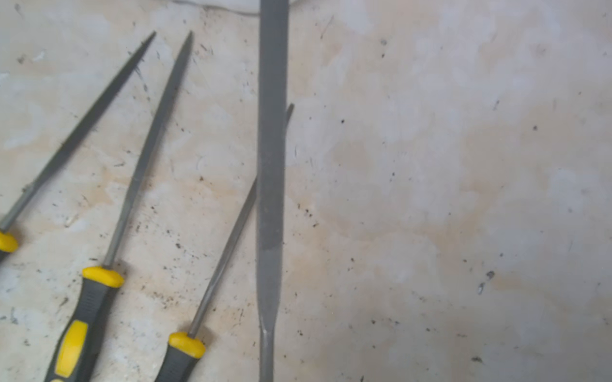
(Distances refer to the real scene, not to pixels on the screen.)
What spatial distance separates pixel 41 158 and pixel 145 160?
5.2cm

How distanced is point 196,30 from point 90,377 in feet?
0.523

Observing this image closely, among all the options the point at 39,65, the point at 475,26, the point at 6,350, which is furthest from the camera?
the point at 475,26

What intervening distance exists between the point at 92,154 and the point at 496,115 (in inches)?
7.52

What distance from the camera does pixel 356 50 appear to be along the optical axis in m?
0.170

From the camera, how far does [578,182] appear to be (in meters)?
0.168

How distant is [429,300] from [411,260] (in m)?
0.018

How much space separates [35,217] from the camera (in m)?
0.138

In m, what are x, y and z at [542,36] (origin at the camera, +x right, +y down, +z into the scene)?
(0.111, -0.066, 0.181)

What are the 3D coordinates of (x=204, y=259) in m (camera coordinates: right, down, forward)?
(-0.047, 0.030, 0.142)

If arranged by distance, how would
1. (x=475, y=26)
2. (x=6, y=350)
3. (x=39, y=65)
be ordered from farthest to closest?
(x=475, y=26) > (x=39, y=65) > (x=6, y=350)

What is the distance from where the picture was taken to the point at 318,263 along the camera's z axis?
0.148 metres

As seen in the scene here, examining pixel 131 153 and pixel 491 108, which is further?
pixel 491 108

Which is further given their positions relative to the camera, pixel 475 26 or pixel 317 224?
pixel 475 26

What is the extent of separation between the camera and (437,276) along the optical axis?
15.2 centimetres

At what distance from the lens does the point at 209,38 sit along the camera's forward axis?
0.163m

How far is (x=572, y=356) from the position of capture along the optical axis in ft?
0.497

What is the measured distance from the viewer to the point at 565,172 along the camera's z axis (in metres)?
0.169

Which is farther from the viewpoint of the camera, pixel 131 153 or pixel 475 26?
pixel 475 26

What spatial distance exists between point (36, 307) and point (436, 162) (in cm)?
19.6

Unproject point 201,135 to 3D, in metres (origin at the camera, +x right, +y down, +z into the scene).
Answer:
(-0.050, -0.024, 0.153)

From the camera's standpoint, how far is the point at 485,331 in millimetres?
150

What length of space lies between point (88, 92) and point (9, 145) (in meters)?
0.044
